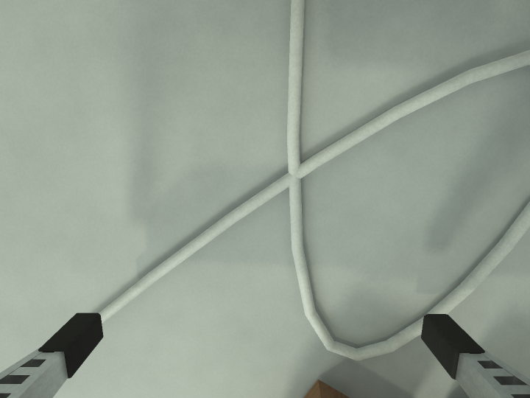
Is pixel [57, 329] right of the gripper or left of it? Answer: Left.
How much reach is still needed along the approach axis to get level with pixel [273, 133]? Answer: 0.024 meters.
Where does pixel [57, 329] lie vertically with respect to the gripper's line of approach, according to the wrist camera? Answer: Down by 0.021 meters.
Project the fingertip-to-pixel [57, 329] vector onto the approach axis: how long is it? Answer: 0.027 meters.
